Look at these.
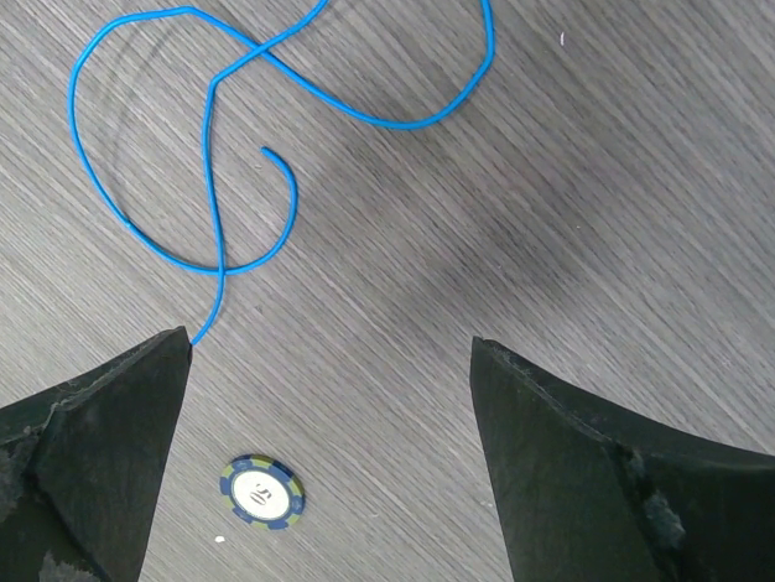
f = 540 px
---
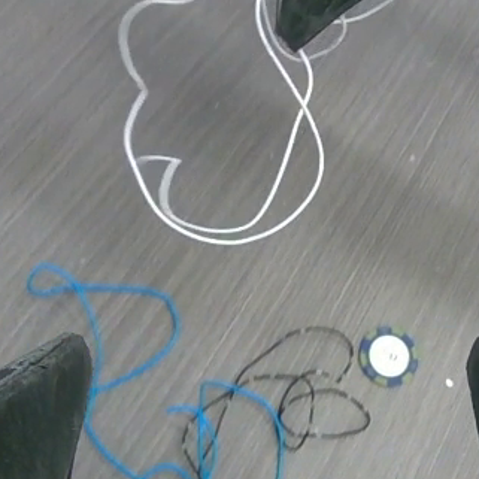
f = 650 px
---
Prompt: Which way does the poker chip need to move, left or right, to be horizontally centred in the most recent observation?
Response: Left

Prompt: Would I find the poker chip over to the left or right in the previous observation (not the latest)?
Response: Left

